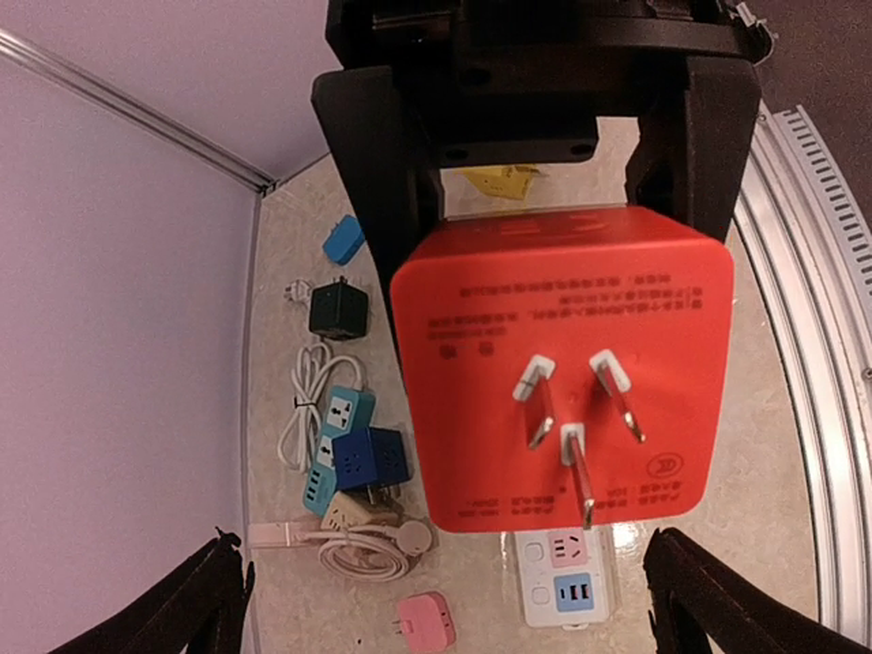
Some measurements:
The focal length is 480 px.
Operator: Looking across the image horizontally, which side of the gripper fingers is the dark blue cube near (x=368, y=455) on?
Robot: Left
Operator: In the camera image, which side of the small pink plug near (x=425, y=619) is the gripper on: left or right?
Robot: Right
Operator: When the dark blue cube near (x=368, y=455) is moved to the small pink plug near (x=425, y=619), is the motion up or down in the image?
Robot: Down
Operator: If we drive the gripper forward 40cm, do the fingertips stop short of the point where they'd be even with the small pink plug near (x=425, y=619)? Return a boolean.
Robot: False
